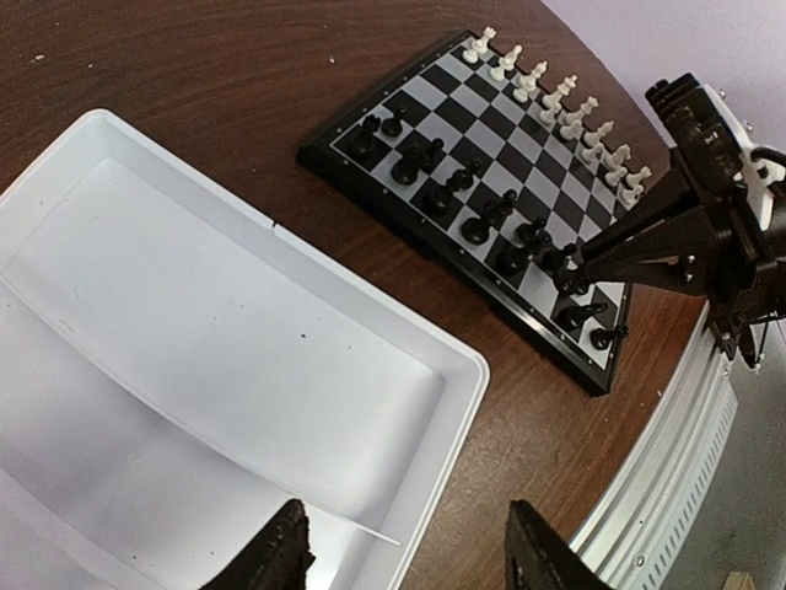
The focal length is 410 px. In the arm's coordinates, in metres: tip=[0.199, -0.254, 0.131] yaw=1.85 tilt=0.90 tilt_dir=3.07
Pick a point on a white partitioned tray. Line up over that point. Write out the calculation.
White partitioned tray: pixel (203, 374)
Where the gripper would land: (317, 494)
Offset right in the image ~ -0.063 m
Offset up in the image ~ 0.055 m
Image right, in the arm's axes = (cos(yaw), sin(yaw)) = (cos(1.85), sin(1.85)) = (-0.276, 0.961)
Image up, in the arm's axes = (-sin(yaw), cos(yaw)) = (-0.961, -0.276)
Move = offset right * image right + offset up * image up = -0.063 * (-0.276, 0.961) + 0.055 * (-0.961, -0.276) = (-0.035, -0.076) m
Target = tip + move = (0.199, -0.254) + (-0.035, -0.076) = (0.164, -0.330) m
Distance to move = sqrt((-0.035)**2 + (-0.076)**2) = 0.084 m
Lined up before moving (within 0.02 m)? 0.084 >= 0.02, so no
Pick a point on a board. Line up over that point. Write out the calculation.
Board: pixel (455, 103)
Where the gripper would land: (317, 494)
Offset right in the image ~ 0.083 m
Offset up in the image ~ 0.294 m
Image right, in the arm's axes = (cos(yaw), sin(yaw)) = (cos(1.85), sin(1.85)) = (-0.276, 0.961)
Image up, in the arm's axes = (-sin(yaw), cos(yaw)) = (-0.961, -0.276)
Move = offset right * image right + offset up * image up = 0.083 * (-0.276, 0.961) + 0.294 * (-0.961, -0.276) = (-0.305, -0.001) m
Target = tip + move = (0.199, -0.254) + (-0.305, -0.001) = (-0.106, -0.255) m
Distance to move = sqrt((-0.305)**2 + (-0.001)**2) = 0.305 m
Lined up before moving (within 0.02 m)? 0.305 >= 0.02, so no
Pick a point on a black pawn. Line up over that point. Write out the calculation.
Black pawn: pixel (361, 146)
Where the gripper would land: (317, 494)
Offset right in the image ~ 0.006 m
Offset up in the image ~ 0.206 m
Image right, in the arm's axes = (cos(yaw), sin(yaw)) = (cos(1.85), sin(1.85)) = (-0.276, 0.961)
Image up, in the arm's axes = (-sin(yaw), cos(yaw)) = (-0.961, -0.276)
Move = offset right * image right + offset up * image up = 0.006 * (-0.276, 0.961) + 0.206 * (-0.961, -0.276) = (-0.200, -0.051) m
Target = tip + move = (0.199, -0.254) + (-0.200, -0.051) = (-0.001, -0.305) m
Distance to move = sqrt((-0.200)**2 + (-0.051)**2) = 0.206 m
Lined up before moving (within 0.02 m)? 0.206 >= 0.02, so no
